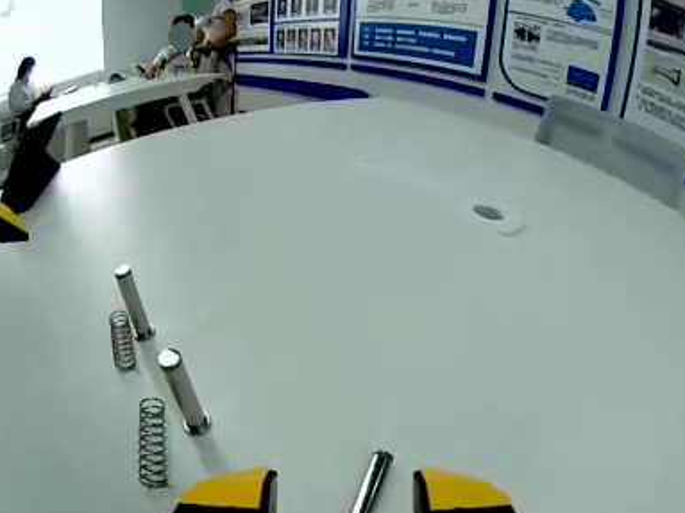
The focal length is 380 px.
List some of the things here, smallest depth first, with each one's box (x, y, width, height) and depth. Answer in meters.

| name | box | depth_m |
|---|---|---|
| metal coil spring | [138, 397, 30, 91] | 0.175 |
| silver metal pin | [157, 349, 54, 87] | 0.186 |
| silver metal pin | [114, 265, 42, 75] | 0.211 |
| metal coil spring | [109, 309, 27, 63] | 0.240 |
| white table | [29, 73, 187, 86] | 1.399 |

